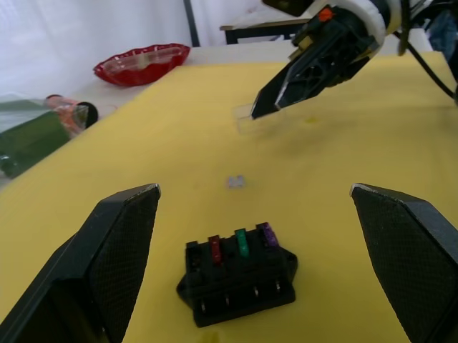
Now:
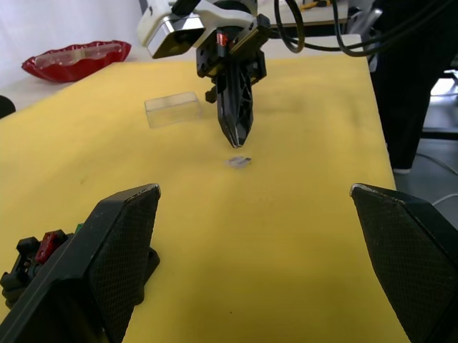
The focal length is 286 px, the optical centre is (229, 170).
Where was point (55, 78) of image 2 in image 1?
[125, 83]
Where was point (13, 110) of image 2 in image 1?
[97, 115]
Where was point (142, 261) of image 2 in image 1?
on the gripper
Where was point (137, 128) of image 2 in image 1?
[228, 134]
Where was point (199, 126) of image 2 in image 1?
[290, 133]
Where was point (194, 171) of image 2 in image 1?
[302, 179]
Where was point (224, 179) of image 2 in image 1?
[335, 186]
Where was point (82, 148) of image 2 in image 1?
[181, 154]
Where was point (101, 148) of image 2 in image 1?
[200, 154]
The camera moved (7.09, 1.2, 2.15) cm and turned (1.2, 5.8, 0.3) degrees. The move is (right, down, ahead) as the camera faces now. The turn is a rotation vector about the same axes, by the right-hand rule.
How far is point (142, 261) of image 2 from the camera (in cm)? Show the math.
Match in image 1: it moves with the camera, so can't triangulate
Depth by eye ≈ 8.2 cm
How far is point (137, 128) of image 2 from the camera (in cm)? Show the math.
Match in image 1: (228, 134)
Lens distortion: small
With the camera's turn undone = (228, 134) rotated by (-1.2, -5.8, -0.3) degrees = (199, 140)
Shift in x = 199 − 137 = 62 px
Pixels from centre = 199 − 229 = -30 px
Depth = (focal length × move right − pixels from centre × move ahead) ÷ shift = (286 × 7.09 − (-30) × 2.15) ÷ 62 = (2027.74 − (-64.5)) ÷ 62 = 2092.24 ÷ 62 = 33.7 cm
